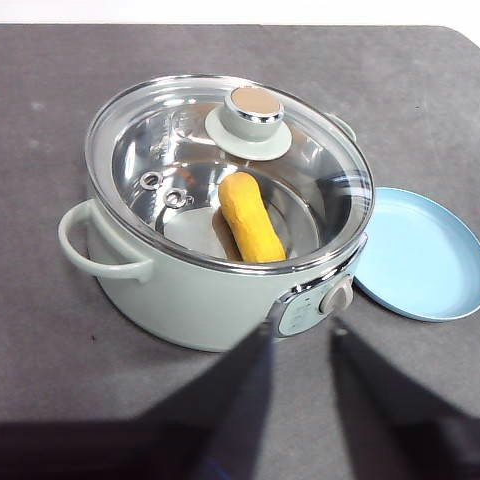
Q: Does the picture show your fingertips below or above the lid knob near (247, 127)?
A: below
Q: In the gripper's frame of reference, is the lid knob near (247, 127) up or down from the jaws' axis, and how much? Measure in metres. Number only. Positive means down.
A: -0.03
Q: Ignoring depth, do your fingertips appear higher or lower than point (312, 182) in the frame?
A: lower
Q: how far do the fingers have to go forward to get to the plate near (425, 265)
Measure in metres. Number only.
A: 0.39
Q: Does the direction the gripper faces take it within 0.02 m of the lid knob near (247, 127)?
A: no
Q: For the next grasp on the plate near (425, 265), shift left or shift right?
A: right
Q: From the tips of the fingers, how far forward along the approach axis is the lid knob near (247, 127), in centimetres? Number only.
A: 23
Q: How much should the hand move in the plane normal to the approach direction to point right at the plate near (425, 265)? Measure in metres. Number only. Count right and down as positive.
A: 0.15, 0.15
